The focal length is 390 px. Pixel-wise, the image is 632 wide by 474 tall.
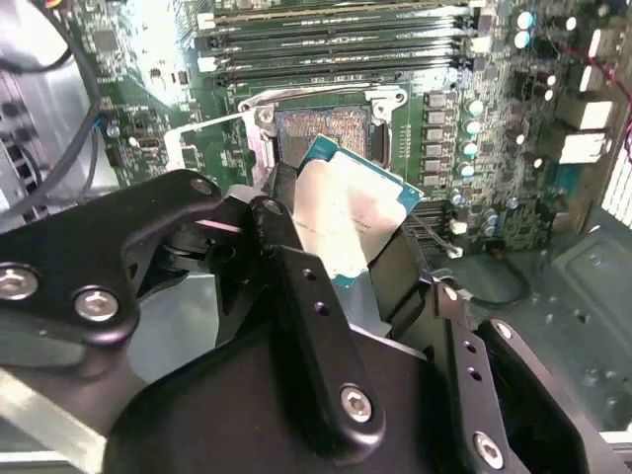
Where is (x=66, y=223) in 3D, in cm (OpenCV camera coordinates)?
(-4.6, -0.2, 7.2)

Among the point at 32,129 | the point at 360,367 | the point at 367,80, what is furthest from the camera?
the point at 32,129

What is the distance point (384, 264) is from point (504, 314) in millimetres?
138

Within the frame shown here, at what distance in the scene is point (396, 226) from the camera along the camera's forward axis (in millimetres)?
148

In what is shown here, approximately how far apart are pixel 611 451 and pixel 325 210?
10.2cm

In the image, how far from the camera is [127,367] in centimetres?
6.4

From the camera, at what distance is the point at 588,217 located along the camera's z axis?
245 millimetres

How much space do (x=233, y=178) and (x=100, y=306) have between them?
8.44 inches

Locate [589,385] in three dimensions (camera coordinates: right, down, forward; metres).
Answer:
(0.136, 0.075, 0.192)

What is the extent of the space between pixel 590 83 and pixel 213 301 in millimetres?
269

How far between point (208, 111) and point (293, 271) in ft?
0.627

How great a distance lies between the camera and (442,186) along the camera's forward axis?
0.268 m

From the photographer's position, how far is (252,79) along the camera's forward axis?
232mm

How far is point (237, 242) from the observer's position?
4.16 inches

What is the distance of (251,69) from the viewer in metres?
0.229

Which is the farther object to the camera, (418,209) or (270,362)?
(418,209)

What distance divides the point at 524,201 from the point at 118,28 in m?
0.283

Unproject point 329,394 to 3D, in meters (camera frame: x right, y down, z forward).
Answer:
(0.002, 0.025, 0.060)

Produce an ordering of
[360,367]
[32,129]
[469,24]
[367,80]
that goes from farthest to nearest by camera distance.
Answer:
[32,129] → [367,80] → [469,24] → [360,367]

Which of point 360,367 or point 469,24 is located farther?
point 469,24

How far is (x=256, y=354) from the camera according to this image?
0.071 m

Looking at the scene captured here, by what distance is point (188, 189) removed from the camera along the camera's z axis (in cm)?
10.0
